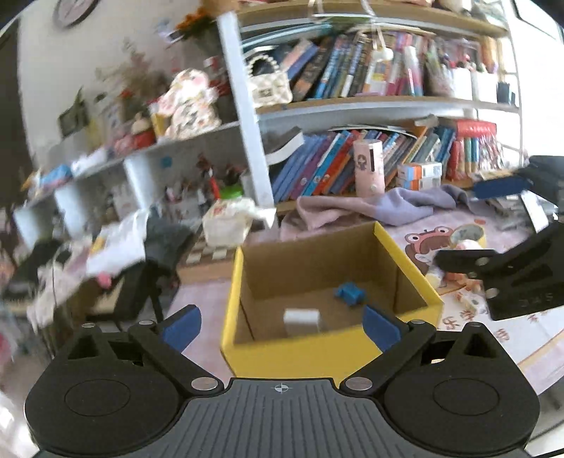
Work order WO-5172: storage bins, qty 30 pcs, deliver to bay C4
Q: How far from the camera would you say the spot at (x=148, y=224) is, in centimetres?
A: 65.7cm.
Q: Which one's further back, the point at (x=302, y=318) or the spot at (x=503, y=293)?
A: The point at (x=302, y=318).
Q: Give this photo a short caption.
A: Robot gripper facing a cluttered desk
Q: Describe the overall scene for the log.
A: A black gripper with blue tips is in front of a messy desk holding an open yellow box with a couple of small items inside. Behind it are shelves packed with books, and more shelving with assorted odds and ends runs off to the left. Another black arm with a gripper reaches in from the right.
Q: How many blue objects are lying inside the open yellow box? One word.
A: One
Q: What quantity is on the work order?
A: 30 pcs
